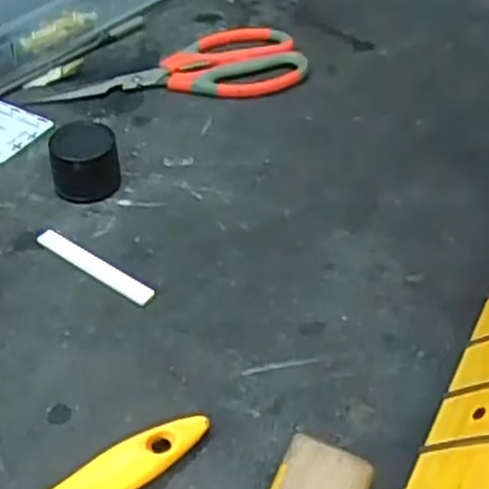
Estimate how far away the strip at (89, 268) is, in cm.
41.7
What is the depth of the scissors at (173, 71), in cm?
55.8
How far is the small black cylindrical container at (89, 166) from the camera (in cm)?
46.6
